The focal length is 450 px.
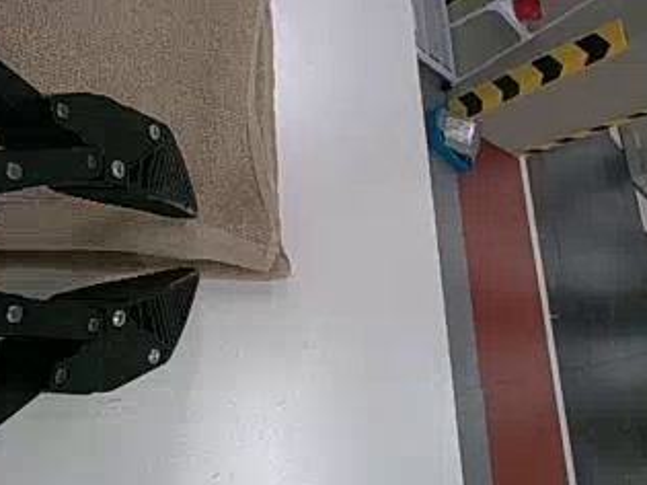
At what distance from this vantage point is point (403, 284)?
1.149 feet

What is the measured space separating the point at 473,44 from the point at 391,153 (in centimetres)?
210.7

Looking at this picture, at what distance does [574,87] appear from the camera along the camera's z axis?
2.003 m

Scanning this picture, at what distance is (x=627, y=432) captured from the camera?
10.707 feet

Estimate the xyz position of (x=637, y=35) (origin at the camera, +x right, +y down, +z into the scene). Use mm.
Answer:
(1243, -818, 1673)

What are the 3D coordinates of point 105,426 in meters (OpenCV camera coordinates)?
(-0.091, 0.077, 0.192)

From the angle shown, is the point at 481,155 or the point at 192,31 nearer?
the point at 192,31

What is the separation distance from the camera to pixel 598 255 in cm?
374.1

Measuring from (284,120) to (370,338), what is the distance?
0.161 meters

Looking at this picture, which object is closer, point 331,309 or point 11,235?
point 11,235

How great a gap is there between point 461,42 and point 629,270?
357.1 centimetres

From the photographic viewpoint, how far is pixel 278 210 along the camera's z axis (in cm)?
26.3

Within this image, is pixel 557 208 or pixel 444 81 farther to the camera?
pixel 557 208

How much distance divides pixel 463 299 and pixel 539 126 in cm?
111.4

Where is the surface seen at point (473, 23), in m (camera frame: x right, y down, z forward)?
(0.747, -1.090, 2.163)

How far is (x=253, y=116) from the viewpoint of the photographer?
26.2 centimetres

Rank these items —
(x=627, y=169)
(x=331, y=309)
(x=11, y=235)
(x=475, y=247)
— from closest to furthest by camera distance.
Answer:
(x=11, y=235)
(x=331, y=309)
(x=475, y=247)
(x=627, y=169)

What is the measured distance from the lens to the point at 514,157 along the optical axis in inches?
109.24

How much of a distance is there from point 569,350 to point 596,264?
4.025ft

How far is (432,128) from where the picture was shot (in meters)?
2.029

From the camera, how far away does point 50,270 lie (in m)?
0.187

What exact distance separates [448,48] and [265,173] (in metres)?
2.264

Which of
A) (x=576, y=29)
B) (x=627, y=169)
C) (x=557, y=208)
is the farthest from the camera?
(x=627, y=169)
